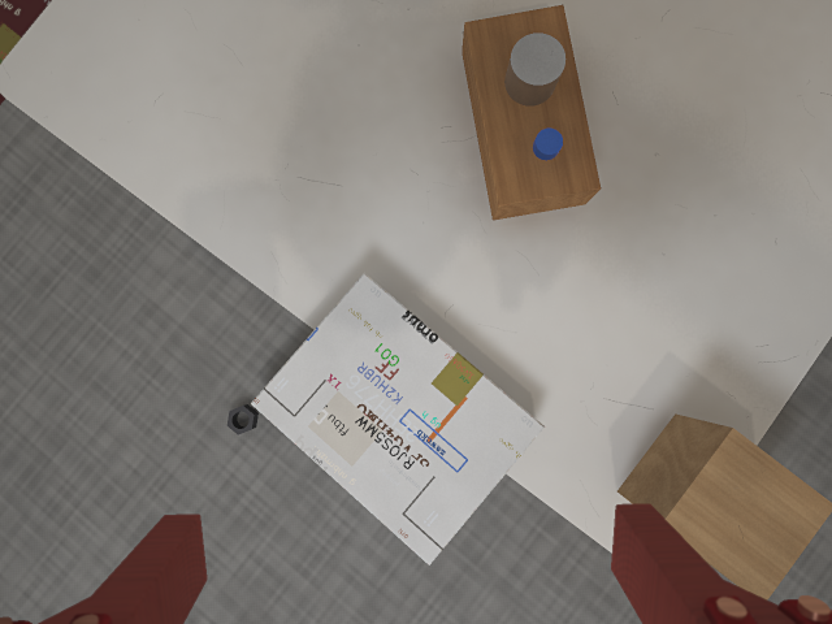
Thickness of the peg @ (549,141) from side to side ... 0.5 inches
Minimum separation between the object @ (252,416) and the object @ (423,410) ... 0.3 inches
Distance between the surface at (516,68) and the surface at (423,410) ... 6.3 inches
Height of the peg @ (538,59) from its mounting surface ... 0.7 inches
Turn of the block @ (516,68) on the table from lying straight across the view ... 81°
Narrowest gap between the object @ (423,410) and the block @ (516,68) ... 2.6 inches
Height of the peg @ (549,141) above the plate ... 0.3 inches
